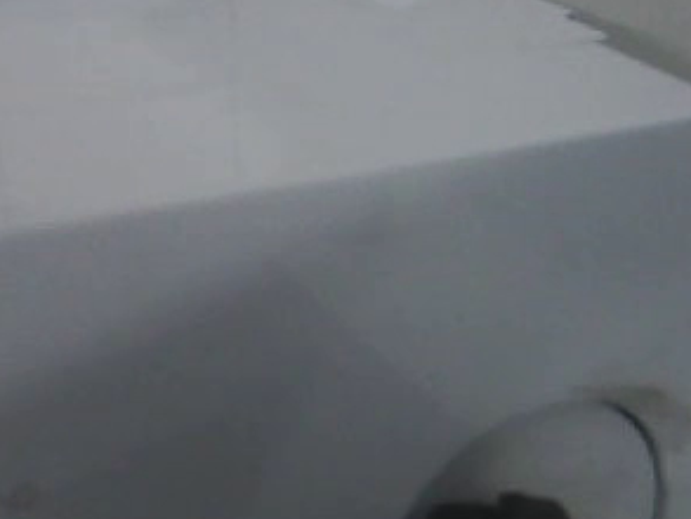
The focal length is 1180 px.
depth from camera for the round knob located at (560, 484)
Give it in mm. Approximately 119 mm.
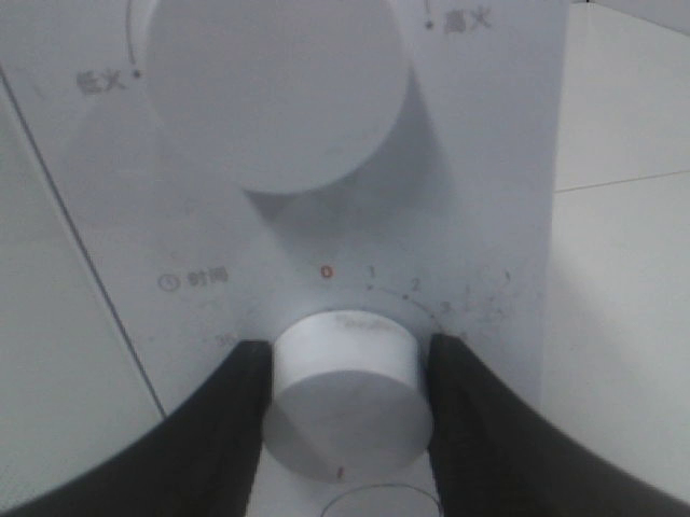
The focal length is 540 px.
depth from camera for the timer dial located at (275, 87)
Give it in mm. Approximately 75 mm.
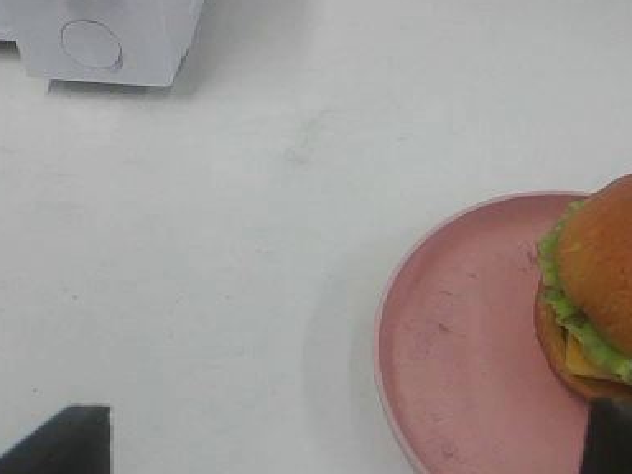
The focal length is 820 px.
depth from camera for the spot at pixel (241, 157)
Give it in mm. Approximately 501 mm.
